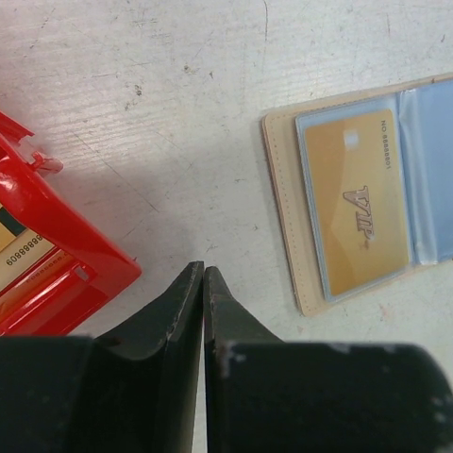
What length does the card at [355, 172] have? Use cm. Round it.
Around 9 cm long.
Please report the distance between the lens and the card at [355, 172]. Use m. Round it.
Close to 0.18 m.
